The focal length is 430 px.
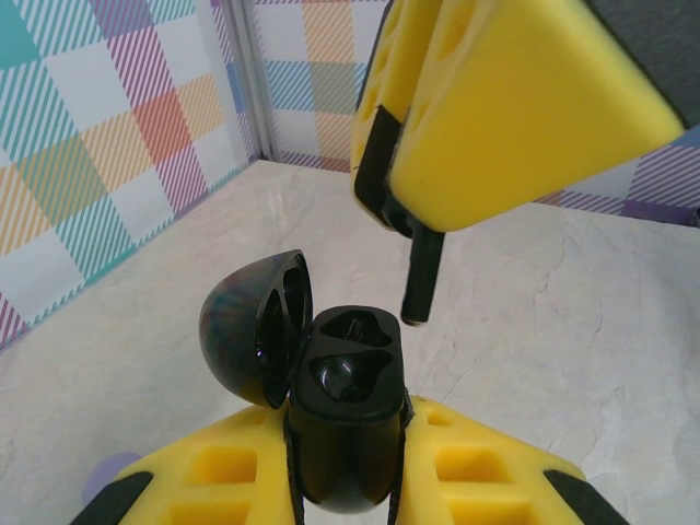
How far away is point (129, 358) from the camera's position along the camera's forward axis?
0.459m

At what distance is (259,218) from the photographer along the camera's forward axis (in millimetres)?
658

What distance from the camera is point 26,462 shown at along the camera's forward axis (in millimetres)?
375

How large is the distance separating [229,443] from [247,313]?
0.021 m

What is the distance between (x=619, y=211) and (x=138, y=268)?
2.337 ft

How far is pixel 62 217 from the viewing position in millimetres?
545

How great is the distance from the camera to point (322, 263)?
0.559 meters

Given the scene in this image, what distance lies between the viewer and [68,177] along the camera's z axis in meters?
0.541

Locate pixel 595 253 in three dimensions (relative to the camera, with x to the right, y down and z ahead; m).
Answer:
(0.312, -0.013, 0.529)

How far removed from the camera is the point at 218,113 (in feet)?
2.483

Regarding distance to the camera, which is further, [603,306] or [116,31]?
[116,31]

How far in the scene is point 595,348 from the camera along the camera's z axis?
1.370ft

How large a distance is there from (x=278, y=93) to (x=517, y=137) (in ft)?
2.672

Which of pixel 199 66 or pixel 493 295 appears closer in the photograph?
pixel 493 295

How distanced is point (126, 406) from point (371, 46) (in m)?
0.609

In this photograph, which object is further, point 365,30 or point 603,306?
point 365,30

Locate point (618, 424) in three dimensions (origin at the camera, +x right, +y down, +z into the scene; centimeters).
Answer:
(23.0, 13.5, 35.6)
